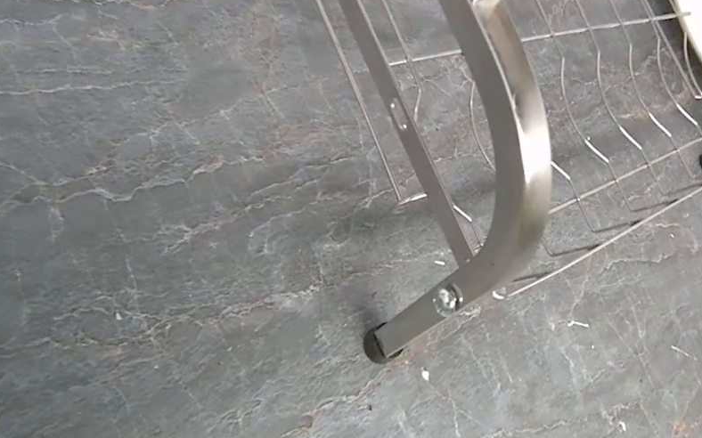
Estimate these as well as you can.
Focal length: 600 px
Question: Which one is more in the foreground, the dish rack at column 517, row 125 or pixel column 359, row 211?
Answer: The dish rack at column 517, row 125

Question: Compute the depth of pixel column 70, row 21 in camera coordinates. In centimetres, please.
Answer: Around 28.2 cm

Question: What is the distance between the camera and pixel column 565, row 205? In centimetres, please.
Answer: Around 34.5 cm

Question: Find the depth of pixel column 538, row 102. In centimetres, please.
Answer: Around 15.6 cm

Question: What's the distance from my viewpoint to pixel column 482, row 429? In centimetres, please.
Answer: Around 28.2 cm

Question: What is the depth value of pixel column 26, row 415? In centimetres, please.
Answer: Around 23.3 cm

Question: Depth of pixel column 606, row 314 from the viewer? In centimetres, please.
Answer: Around 33.2 cm

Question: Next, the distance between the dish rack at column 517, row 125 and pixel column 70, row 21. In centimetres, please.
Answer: Around 20.5 cm

